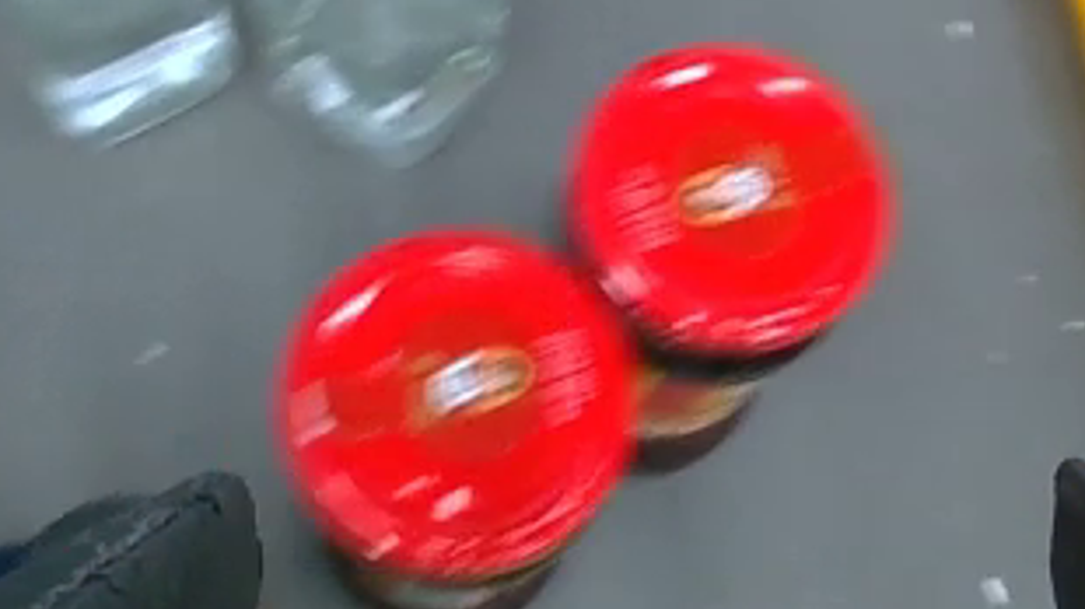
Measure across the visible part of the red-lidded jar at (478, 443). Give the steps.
Real size ≈ 6.4 cm
Edge pixels: (305, 317), (585, 521)
Size in pixels = √((585 − 305)² + (521 − 317)²) = 346 px
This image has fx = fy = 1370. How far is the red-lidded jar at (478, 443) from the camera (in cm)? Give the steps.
Depth = focal length × real size / size in pixels = 1370 × 6.4 / 346 = 25.3 cm
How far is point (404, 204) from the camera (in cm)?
40.6
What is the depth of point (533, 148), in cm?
41.9
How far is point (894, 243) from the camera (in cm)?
42.8
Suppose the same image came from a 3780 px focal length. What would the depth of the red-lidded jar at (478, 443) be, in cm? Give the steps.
Depth = focal length × real size / size in pixels = 3780 × 6.4 / 346 = 69.9 cm
